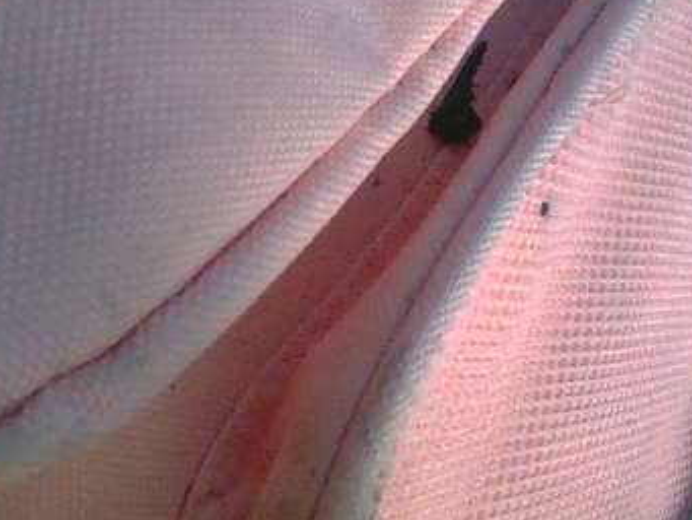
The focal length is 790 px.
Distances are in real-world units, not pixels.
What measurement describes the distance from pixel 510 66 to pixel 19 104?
2.45 inches

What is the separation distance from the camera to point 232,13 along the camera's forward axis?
0.075 m

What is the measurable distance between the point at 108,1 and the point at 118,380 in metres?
0.032

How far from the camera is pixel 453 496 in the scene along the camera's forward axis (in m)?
0.095

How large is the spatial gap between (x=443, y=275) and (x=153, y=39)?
1.46 inches

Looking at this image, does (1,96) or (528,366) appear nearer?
(1,96)

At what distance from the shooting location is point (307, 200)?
0.273ft

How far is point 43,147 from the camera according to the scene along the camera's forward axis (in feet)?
0.214

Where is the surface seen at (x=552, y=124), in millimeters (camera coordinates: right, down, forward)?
(25, -16, 98)

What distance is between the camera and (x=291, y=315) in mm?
87

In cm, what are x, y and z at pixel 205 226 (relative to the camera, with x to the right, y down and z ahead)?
(-1.3, -0.3, 7.5)

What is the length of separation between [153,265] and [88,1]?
0.023m

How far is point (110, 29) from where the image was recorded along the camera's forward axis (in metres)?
0.067

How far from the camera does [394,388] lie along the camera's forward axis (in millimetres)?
77

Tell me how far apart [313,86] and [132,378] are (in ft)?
0.114

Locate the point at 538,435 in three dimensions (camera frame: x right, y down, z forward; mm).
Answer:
(26, 24, 107)

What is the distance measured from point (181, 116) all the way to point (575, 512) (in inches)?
3.18

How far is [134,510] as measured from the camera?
0.257 ft

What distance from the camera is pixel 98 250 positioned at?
69mm

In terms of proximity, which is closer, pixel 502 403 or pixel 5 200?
pixel 5 200

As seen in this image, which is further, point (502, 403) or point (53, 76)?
point (502, 403)
